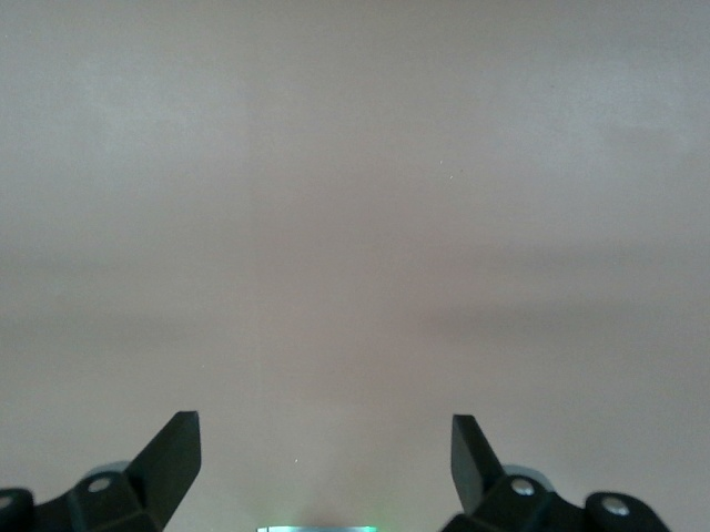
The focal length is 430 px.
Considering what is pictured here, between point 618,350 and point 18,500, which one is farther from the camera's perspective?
point 618,350

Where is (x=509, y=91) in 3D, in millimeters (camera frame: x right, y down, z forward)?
(190, -220, 533)

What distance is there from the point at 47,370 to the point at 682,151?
92.3 centimetres

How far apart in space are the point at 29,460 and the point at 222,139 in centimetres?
57.4

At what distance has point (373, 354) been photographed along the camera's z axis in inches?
24.18

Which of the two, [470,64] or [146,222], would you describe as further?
[146,222]

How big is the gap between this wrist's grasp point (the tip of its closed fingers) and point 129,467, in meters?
0.07

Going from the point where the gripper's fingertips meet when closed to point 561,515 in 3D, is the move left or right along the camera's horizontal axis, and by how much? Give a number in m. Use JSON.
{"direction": "right", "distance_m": 0.060}

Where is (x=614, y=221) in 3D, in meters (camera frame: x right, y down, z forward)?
(0.344, -0.063, 0.572)

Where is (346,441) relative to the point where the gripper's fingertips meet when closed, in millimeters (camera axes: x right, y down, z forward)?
(-6, 204, 484)

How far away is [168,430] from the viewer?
0.448 feet

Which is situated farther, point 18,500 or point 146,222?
point 146,222

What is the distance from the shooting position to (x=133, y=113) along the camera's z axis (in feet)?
1.75

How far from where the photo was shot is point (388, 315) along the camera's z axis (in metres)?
0.60

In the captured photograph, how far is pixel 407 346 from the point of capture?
61.2cm

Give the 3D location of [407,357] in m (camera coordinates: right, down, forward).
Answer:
(0.071, 0.129, 0.615)

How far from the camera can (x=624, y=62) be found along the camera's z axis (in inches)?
20.66

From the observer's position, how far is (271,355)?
613mm

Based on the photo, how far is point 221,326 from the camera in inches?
23.69

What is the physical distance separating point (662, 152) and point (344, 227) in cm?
42.5

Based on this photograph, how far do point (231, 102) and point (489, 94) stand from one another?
322 millimetres

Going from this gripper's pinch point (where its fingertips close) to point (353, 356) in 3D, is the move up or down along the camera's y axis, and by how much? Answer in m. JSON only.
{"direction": "down", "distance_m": 0.067}

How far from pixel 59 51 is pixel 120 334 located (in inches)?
14.49

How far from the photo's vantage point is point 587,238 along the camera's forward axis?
577 millimetres

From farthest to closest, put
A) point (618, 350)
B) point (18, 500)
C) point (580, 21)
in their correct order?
point (618, 350) → point (580, 21) → point (18, 500)

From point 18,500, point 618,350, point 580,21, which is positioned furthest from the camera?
point 618,350

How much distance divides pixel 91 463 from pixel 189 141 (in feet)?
1.69
